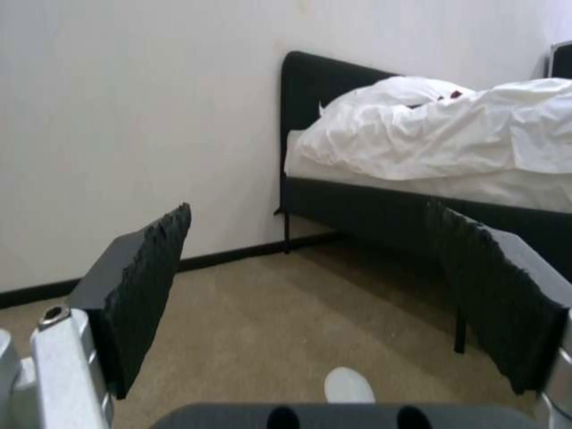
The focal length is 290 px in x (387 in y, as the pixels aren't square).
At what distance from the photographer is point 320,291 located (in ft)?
3.986

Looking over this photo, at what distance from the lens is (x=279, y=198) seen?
165.5cm

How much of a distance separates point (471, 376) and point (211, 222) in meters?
1.157

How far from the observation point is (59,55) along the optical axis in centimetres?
107.8

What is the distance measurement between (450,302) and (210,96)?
4.107 ft

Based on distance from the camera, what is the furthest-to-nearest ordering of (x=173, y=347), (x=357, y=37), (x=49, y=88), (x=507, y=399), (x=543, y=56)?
(x=543, y=56) > (x=357, y=37) > (x=49, y=88) > (x=173, y=347) > (x=507, y=399)

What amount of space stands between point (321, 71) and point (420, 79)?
523mm

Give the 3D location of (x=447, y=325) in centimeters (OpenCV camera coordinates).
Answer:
(53.7, 28.0, 96.6)

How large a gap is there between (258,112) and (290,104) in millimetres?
184

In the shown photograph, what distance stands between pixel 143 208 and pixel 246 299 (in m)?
0.573

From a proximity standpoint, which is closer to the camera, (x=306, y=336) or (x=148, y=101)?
(x=306, y=336)

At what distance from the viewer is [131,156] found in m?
1.242

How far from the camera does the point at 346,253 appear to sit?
1.651m

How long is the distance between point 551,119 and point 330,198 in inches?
29.98

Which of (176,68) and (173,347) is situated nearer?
(173,347)

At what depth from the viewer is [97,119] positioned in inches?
45.80

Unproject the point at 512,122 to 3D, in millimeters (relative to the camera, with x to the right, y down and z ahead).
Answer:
(533, -165, 681)

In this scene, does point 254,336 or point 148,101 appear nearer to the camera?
point 254,336

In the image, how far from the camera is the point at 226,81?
1424 millimetres

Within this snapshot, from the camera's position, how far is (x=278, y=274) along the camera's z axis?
4.505ft

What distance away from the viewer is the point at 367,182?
106.7 cm

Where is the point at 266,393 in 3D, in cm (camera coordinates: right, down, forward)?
(-5.5, 32.9, 70.1)

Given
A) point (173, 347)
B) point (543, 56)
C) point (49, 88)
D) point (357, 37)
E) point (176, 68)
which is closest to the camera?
point (173, 347)
